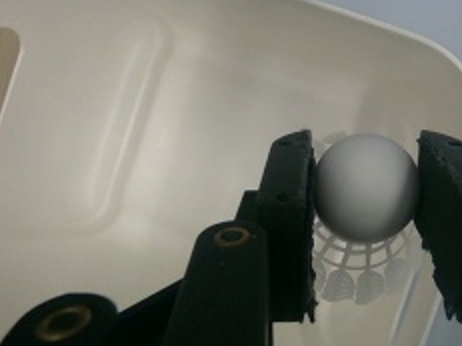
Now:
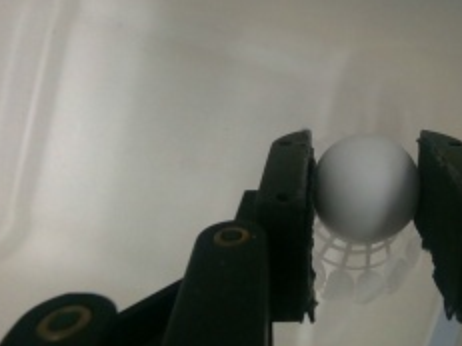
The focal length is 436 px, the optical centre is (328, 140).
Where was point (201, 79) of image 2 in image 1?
[256, 102]
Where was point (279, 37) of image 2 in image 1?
[315, 73]
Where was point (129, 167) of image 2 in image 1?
[198, 166]
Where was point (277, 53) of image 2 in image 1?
[313, 84]
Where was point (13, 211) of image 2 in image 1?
[109, 195]
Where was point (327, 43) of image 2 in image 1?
[351, 78]
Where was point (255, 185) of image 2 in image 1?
hidden
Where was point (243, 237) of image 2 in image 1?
on the gripper
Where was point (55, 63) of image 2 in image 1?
[151, 87]
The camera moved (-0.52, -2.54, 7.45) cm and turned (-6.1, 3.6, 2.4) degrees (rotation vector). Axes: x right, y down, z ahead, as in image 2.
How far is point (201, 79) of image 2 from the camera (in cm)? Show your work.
Same point in image 1: (256, 102)
Lens distortion: small
With the camera's turn undone = (256, 102) rotated by (6.1, -3.6, -2.4) degrees = (224, 58)
Parallax in x = 224 − 201 = 23 px
Pixels from centre = 224 − 328 = -104 px
Depth = (focal length × move right − pixels from centre × move ahead) / parallax = (436 × (-0.52) − (-104) × 7.45) / 23 = (-226.72 − (-774.8)) / 23 = 548.08 / 23 = 23.8 cm
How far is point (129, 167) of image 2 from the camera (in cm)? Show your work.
Same point in image 1: (198, 166)
Lens distortion: small
With the camera's turn undone = (198, 166) rotated by (6.1, -3.6, -2.4) degrees = (168, 126)
Parallax in y = 126 − 167 = -41 px
Pixels from centre = 126 − 140 = -14 px
Depth = (focal length × move down − pixels from centre × move ahead) / parallax = (436 × (-2.54) − (-14) × 7.45) / (-41) = (-1107.44 − (-104.3)) / (-41) = -1003.14 / (-41) = 24.5 cm
